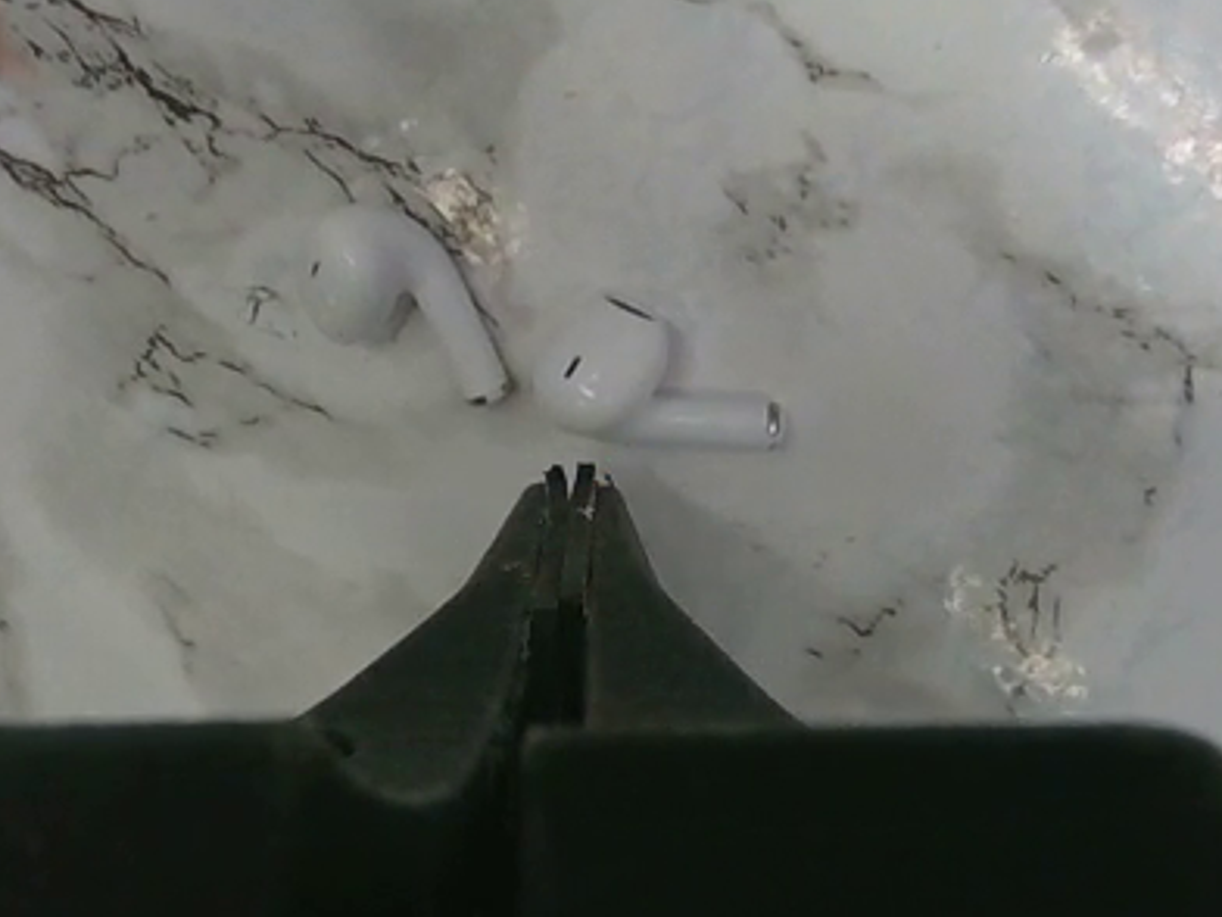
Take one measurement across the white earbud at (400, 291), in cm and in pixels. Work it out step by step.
True span ≈ 2.4 cm
Opposite edges: (314, 252), (487, 330)
Apparent span = √((487 - 314)² + (330 - 252)²) = 190 px
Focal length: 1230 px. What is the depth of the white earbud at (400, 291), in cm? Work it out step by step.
Depth = focal length × true span / apparent span = 1230 × 2.4 / 190 = 15.5 cm
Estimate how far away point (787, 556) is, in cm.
16.3
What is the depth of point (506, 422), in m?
0.16
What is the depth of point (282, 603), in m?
0.17
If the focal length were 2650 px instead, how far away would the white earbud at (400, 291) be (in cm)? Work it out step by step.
Depth = focal length × true span / apparent span = 2650 × 2.4 / 190 = 33.5 cm
